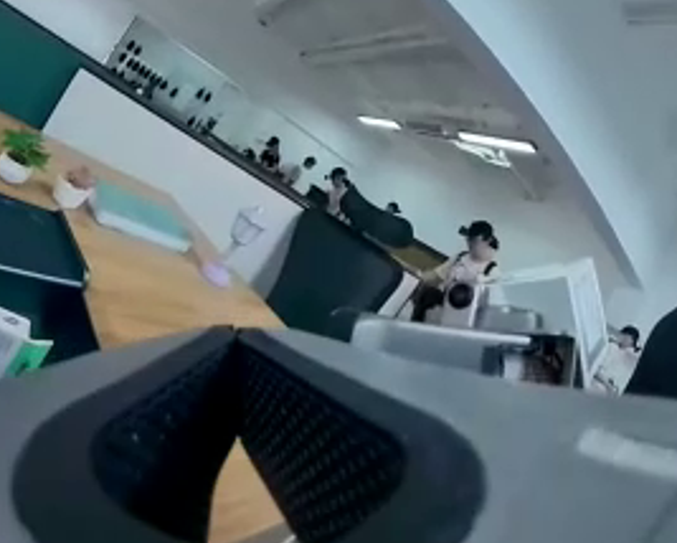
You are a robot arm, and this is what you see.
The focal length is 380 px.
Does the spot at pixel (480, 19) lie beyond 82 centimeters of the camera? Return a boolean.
True

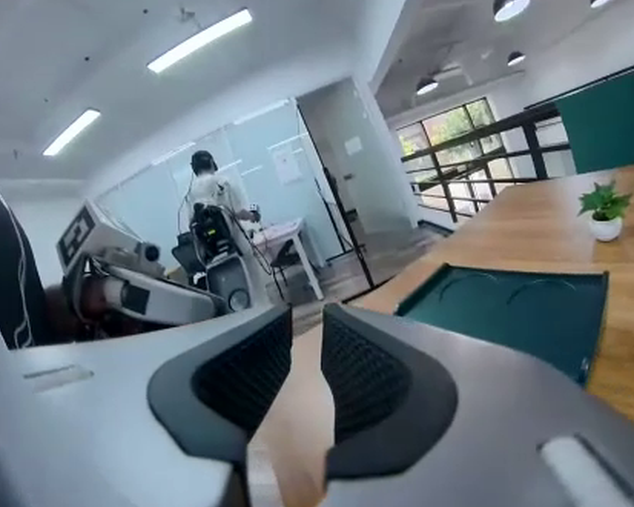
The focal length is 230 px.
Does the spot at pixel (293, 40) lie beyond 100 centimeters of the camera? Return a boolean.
True

